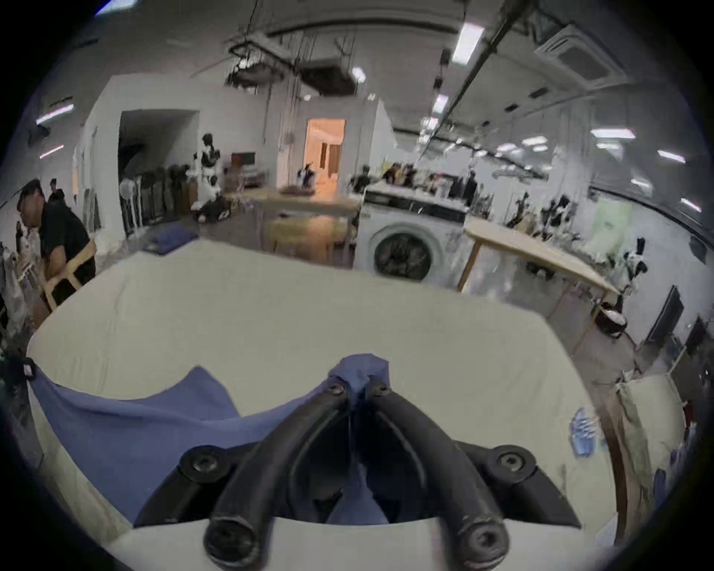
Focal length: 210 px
Tell which is farther away: the spot at (391,276) or the spot at (527,350). Use a full sentence.
Of the spot at (391,276) and the spot at (527,350), the one sitting further away is the spot at (391,276).
In terms of distance to the camera, which is greater: the spot at (455,223) or the spot at (398,342)? Use a full sentence.
Between the spot at (455,223) and the spot at (398,342), the more distant from the lens is the spot at (455,223).
Say the depth of the spot at (465,341). Use a full sentence.
In camera coordinates, the spot at (465,341) has a depth of 540 mm.
